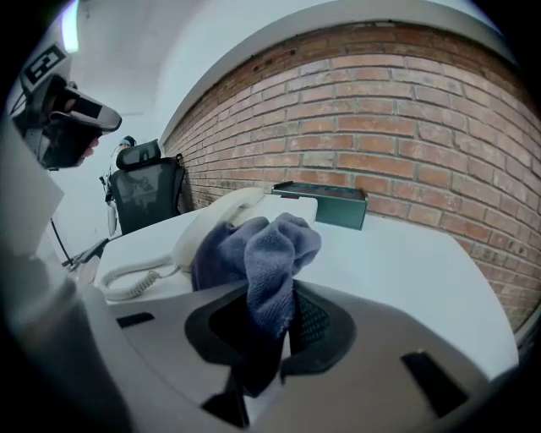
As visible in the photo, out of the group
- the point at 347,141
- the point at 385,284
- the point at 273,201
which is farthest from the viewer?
the point at 347,141

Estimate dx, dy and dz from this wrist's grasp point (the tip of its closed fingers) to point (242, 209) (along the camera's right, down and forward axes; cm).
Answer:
(-5.0, -6.8, 11.3)

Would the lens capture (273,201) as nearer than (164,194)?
Yes

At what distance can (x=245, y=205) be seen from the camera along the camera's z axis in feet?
0.721

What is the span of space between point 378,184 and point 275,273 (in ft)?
1.334

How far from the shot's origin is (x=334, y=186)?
1.281ft

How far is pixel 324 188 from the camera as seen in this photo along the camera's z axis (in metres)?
0.378

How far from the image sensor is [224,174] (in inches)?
29.36

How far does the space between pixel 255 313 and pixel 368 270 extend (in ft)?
0.575

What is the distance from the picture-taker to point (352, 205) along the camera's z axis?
0.255 m

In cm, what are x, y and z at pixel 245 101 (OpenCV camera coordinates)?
(-14.0, -56.3, 48.4)

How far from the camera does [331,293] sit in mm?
74

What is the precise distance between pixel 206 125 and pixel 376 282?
112.9cm

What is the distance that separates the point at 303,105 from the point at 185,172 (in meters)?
1.354

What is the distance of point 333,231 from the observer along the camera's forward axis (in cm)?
27.0

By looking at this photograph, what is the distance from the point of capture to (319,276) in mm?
161

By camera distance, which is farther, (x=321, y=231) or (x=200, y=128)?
(x=200, y=128)

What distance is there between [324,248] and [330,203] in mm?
115

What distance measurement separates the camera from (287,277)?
83 mm

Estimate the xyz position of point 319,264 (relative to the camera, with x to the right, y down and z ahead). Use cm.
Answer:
(7.0, 7.1, 18.4)

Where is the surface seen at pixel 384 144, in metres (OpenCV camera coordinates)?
(0.310, -0.209, 0.264)

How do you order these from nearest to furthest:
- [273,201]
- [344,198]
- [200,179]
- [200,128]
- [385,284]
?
1. [385,284]
2. [273,201]
3. [344,198]
4. [200,128]
5. [200,179]

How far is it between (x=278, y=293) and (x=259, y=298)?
0.014 meters

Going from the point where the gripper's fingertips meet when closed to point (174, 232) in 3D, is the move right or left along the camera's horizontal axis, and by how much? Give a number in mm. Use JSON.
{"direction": "left", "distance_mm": 246}

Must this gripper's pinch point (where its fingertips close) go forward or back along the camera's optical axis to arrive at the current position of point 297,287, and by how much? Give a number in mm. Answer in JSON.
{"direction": "back", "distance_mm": 20}

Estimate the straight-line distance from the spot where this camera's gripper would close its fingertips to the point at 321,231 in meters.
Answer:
0.202

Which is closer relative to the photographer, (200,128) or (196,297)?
(196,297)
